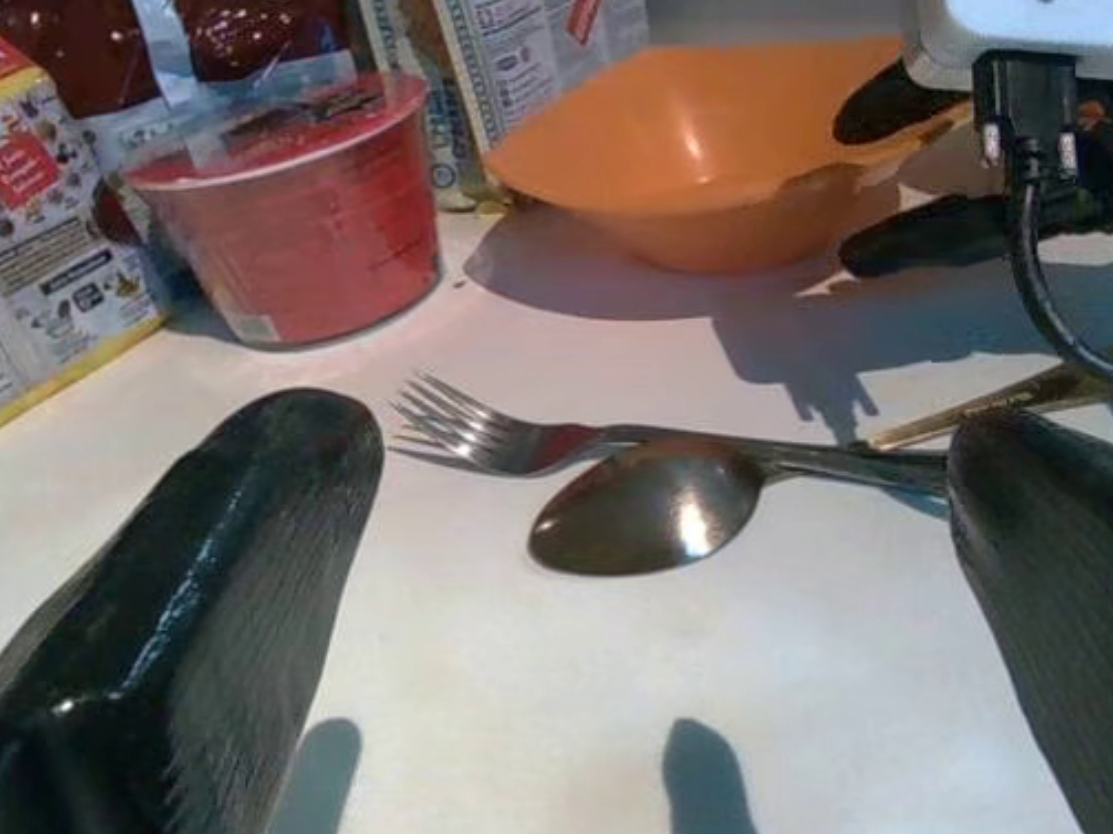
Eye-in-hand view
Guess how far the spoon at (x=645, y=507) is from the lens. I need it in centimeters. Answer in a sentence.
The camera sees the spoon at (x=645, y=507) at a depth of 24.7cm.

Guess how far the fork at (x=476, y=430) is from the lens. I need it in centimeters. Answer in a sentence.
The camera sees the fork at (x=476, y=430) at a depth of 29.2cm.

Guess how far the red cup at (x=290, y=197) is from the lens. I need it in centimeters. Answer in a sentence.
The camera sees the red cup at (x=290, y=197) at a depth of 33.3cm.

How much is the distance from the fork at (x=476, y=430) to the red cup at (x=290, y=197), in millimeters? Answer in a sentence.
Measured point to point, the fork at (x=476, y=430) and the red cup at (x=290, y=197) are 118mm apart.

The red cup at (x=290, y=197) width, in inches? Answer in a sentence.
From the image, the width of the red cup at (x=290, y=197) is estimated at 4.0in.

